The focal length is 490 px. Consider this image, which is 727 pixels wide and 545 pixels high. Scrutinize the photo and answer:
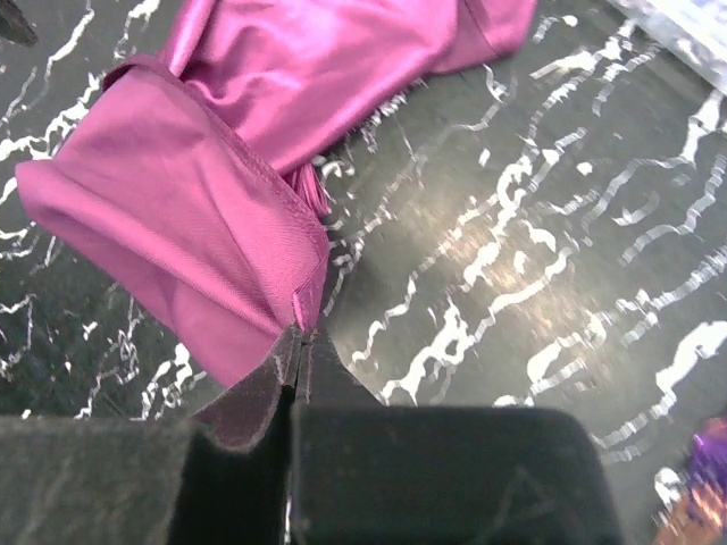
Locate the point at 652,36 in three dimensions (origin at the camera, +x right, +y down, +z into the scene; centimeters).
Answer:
(16.9, -13.8, 30.0)

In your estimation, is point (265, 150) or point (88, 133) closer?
point (88, 133)

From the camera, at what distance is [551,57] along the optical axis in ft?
1.018

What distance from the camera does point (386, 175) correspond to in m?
0.326

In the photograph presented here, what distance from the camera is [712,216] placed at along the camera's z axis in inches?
11.76

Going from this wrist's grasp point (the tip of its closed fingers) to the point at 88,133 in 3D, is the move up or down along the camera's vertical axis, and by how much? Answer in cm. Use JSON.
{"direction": "up", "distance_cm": 9.3}

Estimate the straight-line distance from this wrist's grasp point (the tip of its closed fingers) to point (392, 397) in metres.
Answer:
0.194

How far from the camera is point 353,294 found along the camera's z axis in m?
0.330

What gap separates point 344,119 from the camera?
0.315 m

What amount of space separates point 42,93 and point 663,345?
46.9cm

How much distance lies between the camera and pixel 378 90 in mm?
310

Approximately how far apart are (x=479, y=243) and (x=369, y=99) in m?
0.115

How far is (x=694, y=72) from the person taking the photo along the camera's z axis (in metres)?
0.299

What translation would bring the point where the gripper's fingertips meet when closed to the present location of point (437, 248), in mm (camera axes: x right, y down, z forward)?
(66, -35, 174)

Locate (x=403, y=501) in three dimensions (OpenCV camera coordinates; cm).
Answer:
(0.2, 1.4, 3.0)

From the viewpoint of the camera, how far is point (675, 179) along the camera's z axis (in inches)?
11.86

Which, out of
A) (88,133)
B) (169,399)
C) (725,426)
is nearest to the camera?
(88,133)

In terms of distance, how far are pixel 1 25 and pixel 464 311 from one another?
291 mm

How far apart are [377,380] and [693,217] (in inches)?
8.39

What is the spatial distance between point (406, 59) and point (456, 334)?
174 millimetres

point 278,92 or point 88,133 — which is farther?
point 278,92

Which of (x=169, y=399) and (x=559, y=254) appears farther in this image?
(x=169, y=399)

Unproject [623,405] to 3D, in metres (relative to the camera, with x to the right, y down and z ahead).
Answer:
(0.156, 0.081, 0.307)

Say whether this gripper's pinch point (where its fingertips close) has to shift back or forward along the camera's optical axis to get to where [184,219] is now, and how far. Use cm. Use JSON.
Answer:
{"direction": "forward", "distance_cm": 9.0}

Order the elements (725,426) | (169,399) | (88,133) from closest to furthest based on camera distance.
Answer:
(88,133) < (725,426) < (169,399)

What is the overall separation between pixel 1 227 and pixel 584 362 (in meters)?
0.438

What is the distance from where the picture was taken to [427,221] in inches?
12.70
